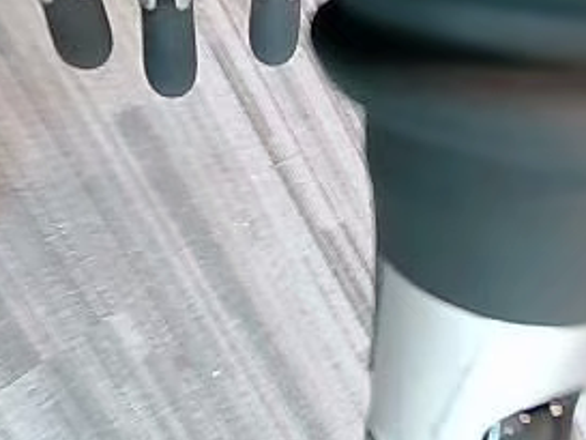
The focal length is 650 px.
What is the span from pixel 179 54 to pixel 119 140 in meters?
0.416

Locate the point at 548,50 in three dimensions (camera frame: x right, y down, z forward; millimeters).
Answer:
(20, -14, 52)

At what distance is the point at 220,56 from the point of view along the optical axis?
63.8cm

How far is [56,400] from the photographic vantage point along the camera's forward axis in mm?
542

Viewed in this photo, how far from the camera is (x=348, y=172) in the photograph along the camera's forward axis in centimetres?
71.5

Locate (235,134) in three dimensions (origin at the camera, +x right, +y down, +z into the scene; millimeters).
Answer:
(-59, -87, 640)

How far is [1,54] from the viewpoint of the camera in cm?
52.8

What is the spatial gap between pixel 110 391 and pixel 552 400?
0.544m

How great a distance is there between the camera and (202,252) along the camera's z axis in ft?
2.021

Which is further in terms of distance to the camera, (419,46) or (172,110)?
(172,110)

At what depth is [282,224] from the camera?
662mm

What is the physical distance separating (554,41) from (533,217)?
0.049 feet

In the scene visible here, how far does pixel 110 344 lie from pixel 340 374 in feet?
0.811

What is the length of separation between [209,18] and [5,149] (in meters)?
0.238

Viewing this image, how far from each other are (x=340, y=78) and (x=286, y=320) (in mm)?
608

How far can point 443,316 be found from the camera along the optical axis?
0.219ft

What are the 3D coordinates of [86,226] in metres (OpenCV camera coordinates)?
(-0.181, 0.005, 0.560)

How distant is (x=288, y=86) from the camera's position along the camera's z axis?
0.679m

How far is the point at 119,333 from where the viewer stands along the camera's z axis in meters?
0.571

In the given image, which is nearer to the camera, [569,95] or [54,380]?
[569,95]
